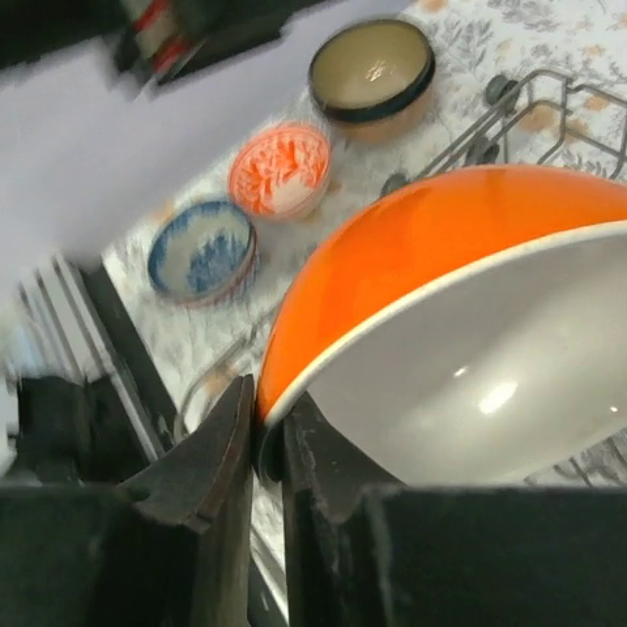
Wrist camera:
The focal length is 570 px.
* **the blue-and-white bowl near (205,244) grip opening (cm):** 11.3
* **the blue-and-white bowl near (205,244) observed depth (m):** 0.607
